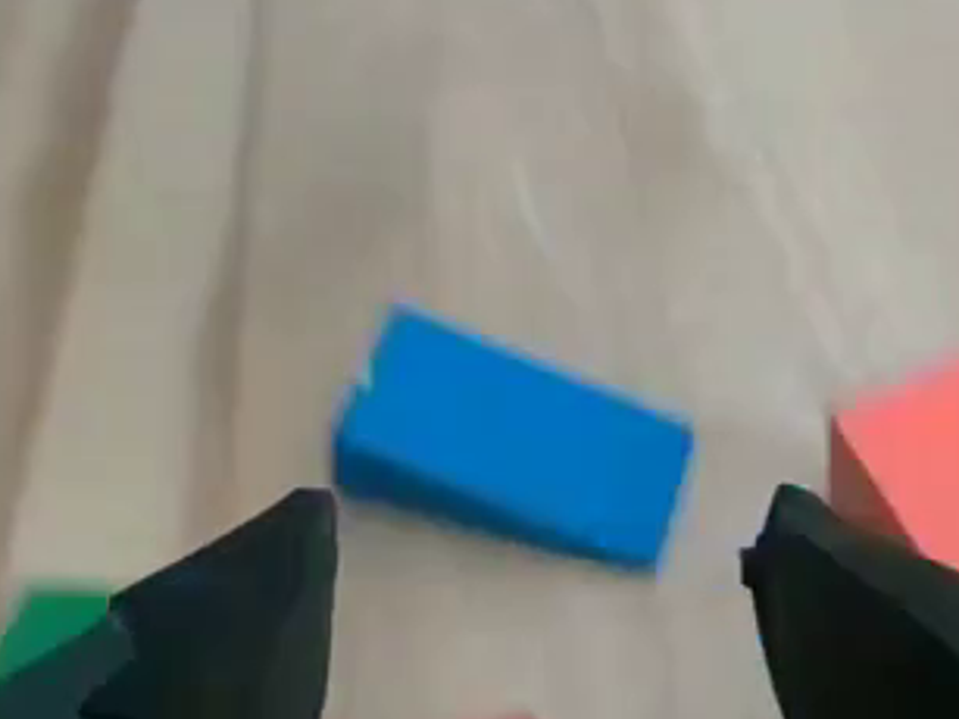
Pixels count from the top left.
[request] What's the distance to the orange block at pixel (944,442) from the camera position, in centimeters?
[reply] around 14 centimeters
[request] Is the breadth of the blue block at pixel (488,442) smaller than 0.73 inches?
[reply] no
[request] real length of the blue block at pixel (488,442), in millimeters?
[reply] around 58 millimeters
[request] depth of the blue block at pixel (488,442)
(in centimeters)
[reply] around 17 centimeters
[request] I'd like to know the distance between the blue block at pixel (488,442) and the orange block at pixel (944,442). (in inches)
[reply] around 3 inches
